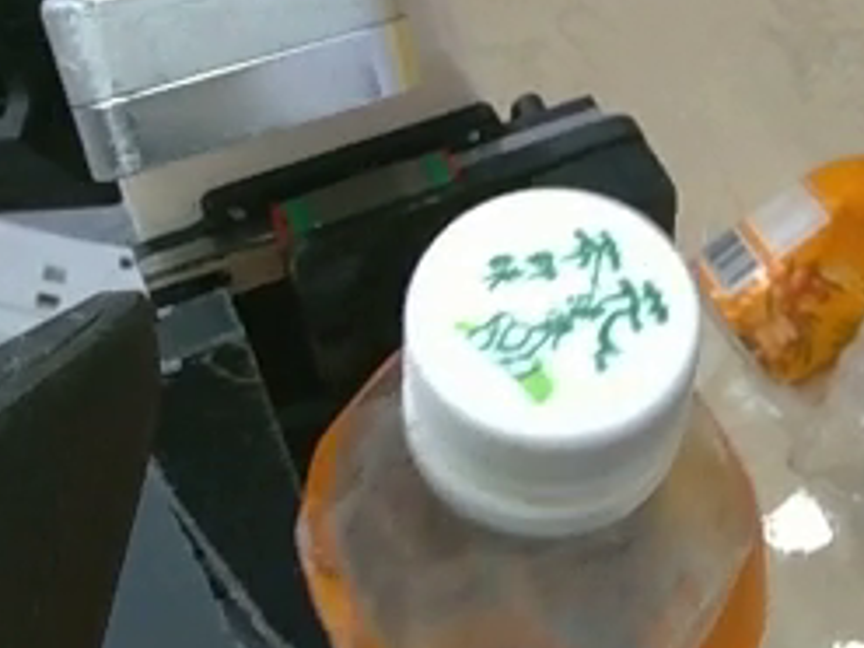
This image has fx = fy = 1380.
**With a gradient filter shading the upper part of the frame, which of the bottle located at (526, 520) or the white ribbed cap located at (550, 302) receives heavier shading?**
the white ribbed cap

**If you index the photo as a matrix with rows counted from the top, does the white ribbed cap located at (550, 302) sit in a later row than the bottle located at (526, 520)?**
no

